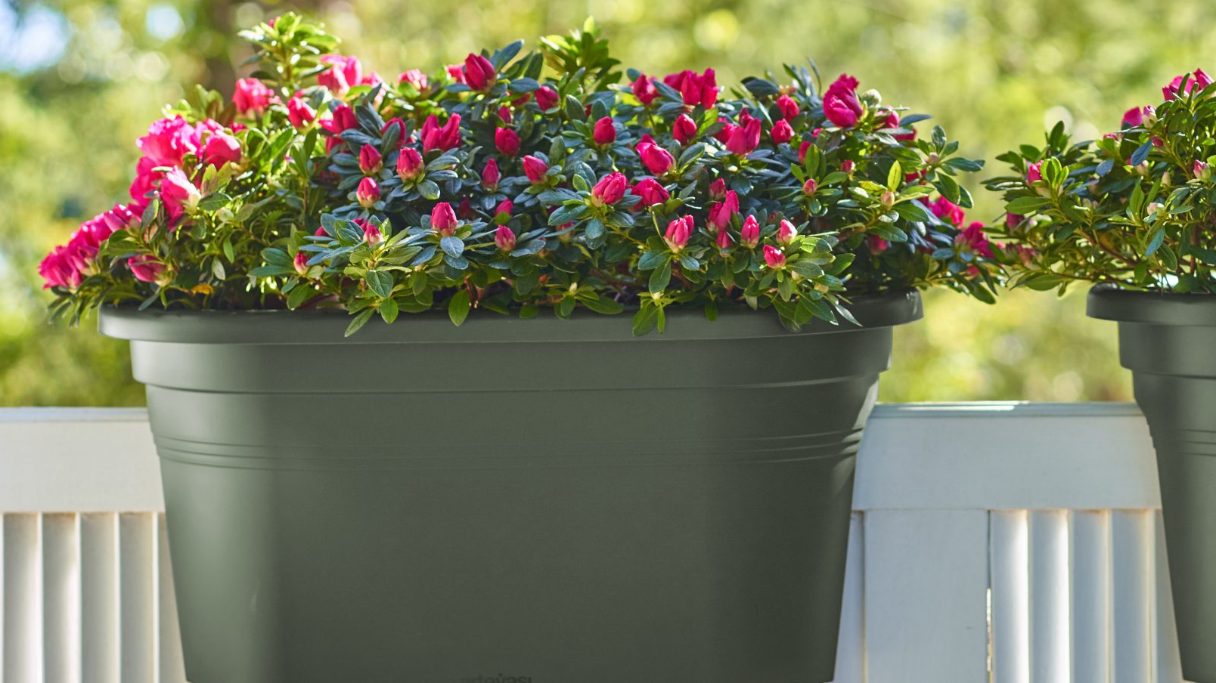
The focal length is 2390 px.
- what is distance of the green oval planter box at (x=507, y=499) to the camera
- 1.37 meters.
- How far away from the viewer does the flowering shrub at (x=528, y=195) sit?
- 1.35 meters.
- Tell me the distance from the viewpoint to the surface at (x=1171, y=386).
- 1.41 meters.
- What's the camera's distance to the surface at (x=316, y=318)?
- 1.33 meters.
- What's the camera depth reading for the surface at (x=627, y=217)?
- 1.33 meters.
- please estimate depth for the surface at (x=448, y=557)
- 1.38 meters.
